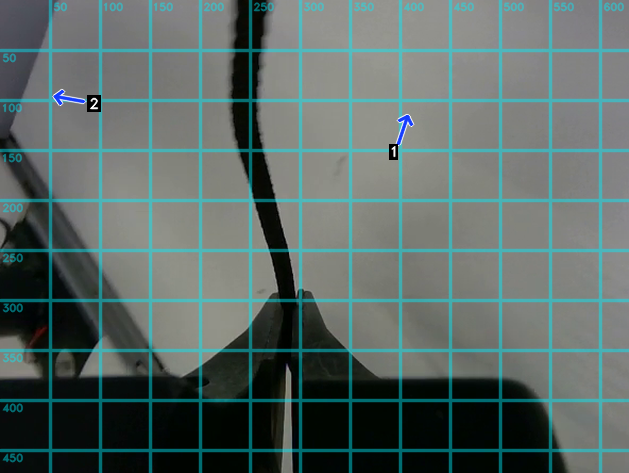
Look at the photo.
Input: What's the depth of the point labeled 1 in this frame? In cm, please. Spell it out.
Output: Twenty-one centimetres
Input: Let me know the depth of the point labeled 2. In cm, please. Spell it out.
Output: Forty-three centimetres
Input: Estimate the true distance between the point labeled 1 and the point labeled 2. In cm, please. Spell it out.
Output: Forty centimetres
